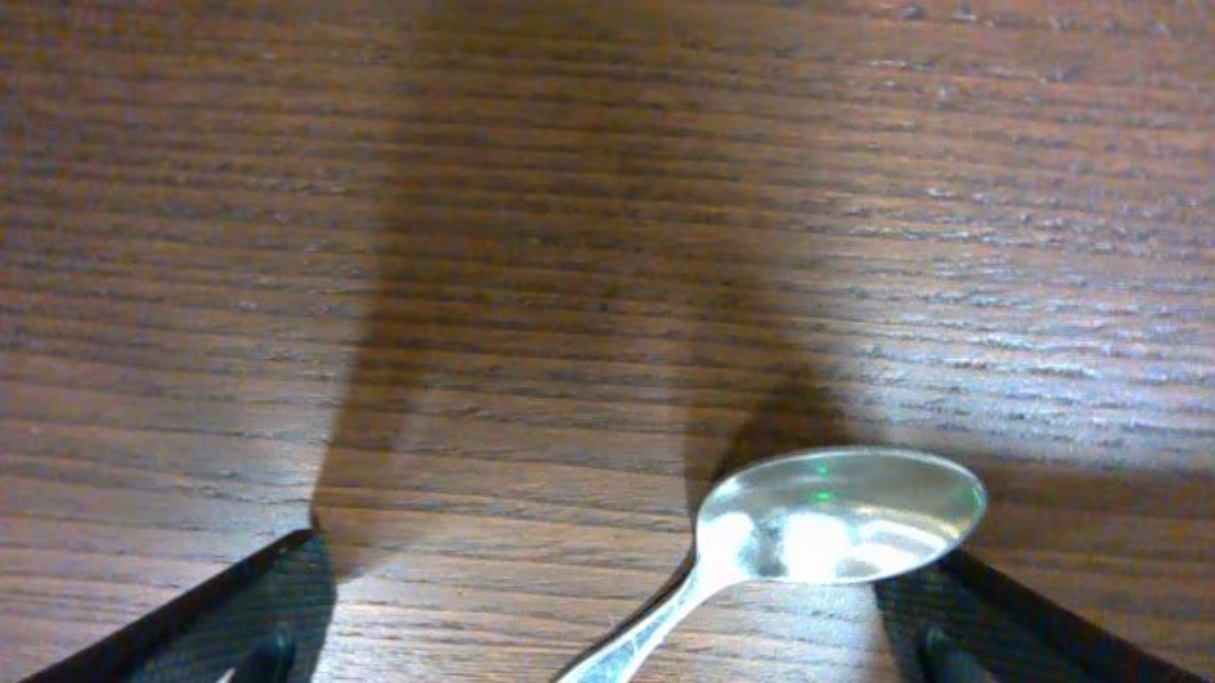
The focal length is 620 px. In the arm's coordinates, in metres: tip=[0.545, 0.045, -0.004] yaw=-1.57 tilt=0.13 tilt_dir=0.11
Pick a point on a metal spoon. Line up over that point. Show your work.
Metal spoon: at (834, 516)
Spot straight below the gripper: (603, 551)
Offset right in the image ≈ 0.032 m
Offset up in the image ≈ 0.013 m
Image right, in the arm's axes = (cos(yaw), sin(yaw)) = (cos(-1.57), sin(-1.57)) = (0.001, -1.000)
Image up, in the arm's axes = (-sin(yaw), cos(yaw)) = (1.000, 0.001)
Move = offset right × image right + offset up × image up = 0.032 × (0.001, -1.000) + 0.013 × (1.000, 0.001) = (0.013, -0.032) m
Target = tip + move = (0.545, 0.045) + (0.013, -0.032) = (0.558, 0.013) m
Length of the move = √(0.013² + (-0.032)²) = 0.035 m
Lined up before the move (within 0.02 m)? 0.035 ≥ 0.02, so no
